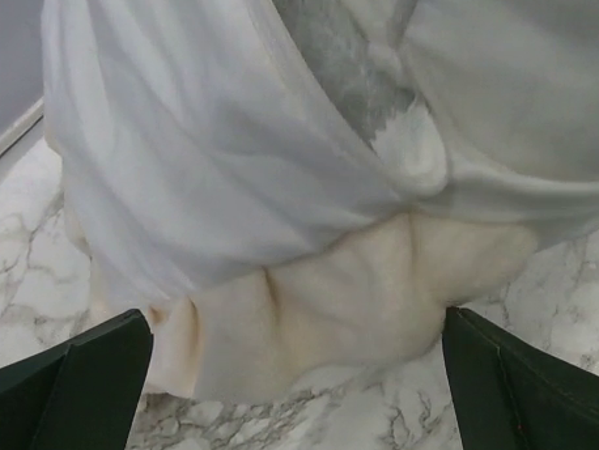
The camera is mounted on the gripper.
The 3D distance between pixel 563,304 and pixel 399,398 comes to 7.0 inches.
From the lens, pixel 399,398 is about 17.4 inches away.
A straight line from pixel 113,445 to pixel 468,242 would be 4.1 inches long.
